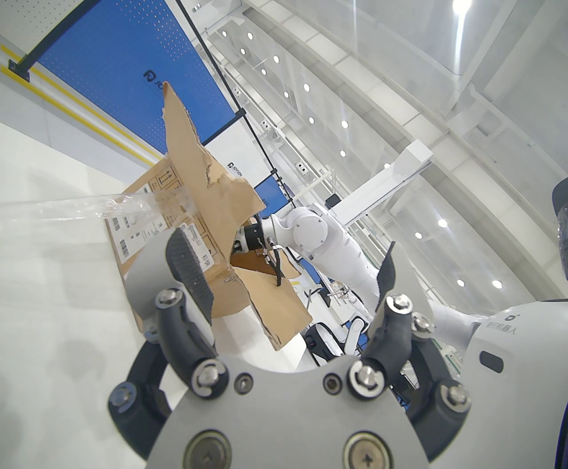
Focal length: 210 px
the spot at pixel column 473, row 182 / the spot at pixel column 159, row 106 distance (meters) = 5.55
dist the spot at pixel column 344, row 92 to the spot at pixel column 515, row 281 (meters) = 6.24
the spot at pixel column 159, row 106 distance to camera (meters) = 1.92
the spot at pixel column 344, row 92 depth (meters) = 5.57
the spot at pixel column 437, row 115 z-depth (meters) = 4.38
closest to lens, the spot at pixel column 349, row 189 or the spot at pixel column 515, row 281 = spot at pixel column 515, row 281
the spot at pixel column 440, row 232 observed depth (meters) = 5.61
